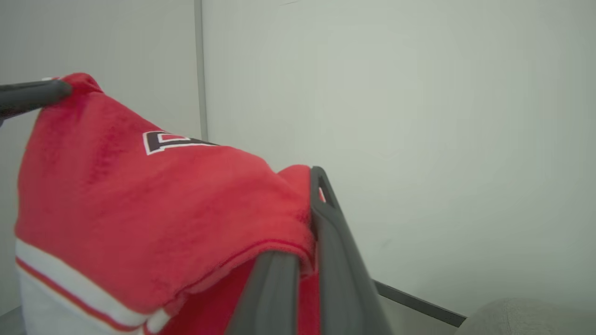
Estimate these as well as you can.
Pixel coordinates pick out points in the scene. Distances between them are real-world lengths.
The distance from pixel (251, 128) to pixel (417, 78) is 0.572 m.
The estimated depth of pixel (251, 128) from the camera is 0.885 m.
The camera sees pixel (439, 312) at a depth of 0.737 m.
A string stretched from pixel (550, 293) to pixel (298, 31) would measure 0.990 m.
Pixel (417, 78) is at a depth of 0.569 m.
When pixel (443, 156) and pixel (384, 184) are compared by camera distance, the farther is pixel (384, 184).
